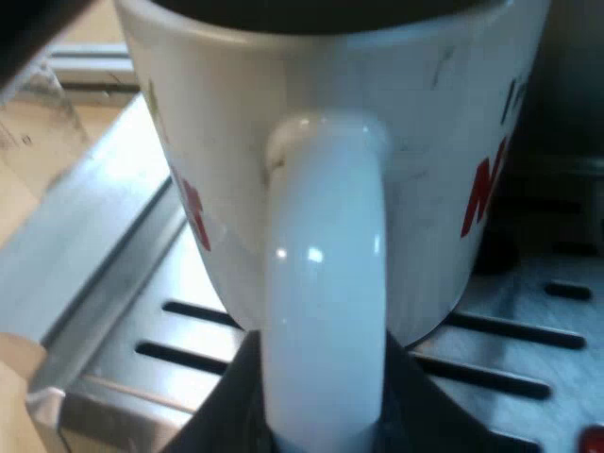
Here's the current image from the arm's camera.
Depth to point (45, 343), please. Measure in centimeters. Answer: 19.2 centimeters
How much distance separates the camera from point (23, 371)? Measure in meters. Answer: 0.236 meters
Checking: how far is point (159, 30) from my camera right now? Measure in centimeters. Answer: 8.8 centimeters
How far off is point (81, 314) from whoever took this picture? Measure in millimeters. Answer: 194 millimeters
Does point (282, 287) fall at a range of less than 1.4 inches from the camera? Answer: no
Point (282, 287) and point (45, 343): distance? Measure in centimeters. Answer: 15.0 centimeters
